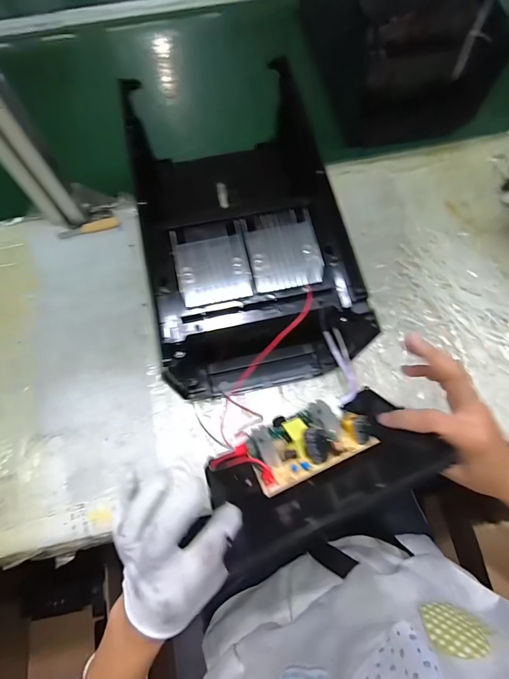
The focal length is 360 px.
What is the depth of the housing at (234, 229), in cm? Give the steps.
Edge pixels: (274, 59), (324, 375)
Real size ≈ 36.1 cm
Apparent size = √((324 − 274)² + (375 − 59)²) = 320 px
Distance from the camera = focal length × real size ÷ apparent size = 360 × 36.1 ÷ 320 = 40.6 cm
